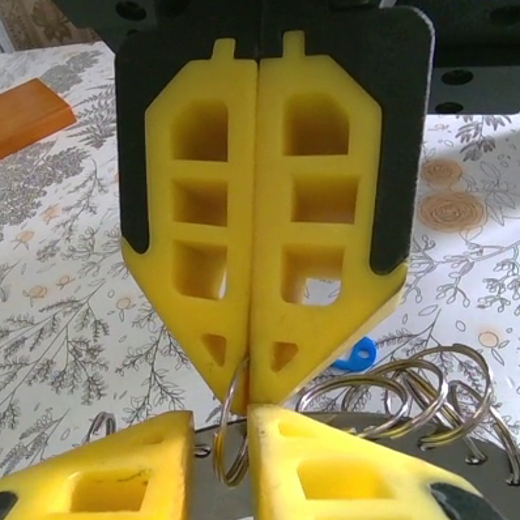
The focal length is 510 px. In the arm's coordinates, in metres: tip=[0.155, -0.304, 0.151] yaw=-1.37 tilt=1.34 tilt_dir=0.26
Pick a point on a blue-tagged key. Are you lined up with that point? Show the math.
Blue-tagged key: pixel (362, 356)
Spot straight below the gripper: (221, 432)
Offset right in the picture: about 0.043 m
Offset up in the picture: about 0.109 m
Picture right, in the arm's axes = (cos(yaw), sin(yaw)) = (cos(-1.37), sin(-1.37)) = (0.199, -0.980)
Picture up, in the arm's axes = (-sin(yaw), cos(yaw)) = (0.980, 0.199)
Move = offset right * picture right + offset up * picture up = 0.043 * (0.199, -0.980) + 0.109 * (0.980, 0.199) = (0.115, -0.020) m
New position = tip + move = (0.155, -0.304) + (0.115, -0.020) = (0.270, -0.324) m
Distance to move = sqrt(0.115^2 + (-0.020)^2) = 0.117 m
Lined up (within 0.02 m)? 0.117 >= 0.02, so no
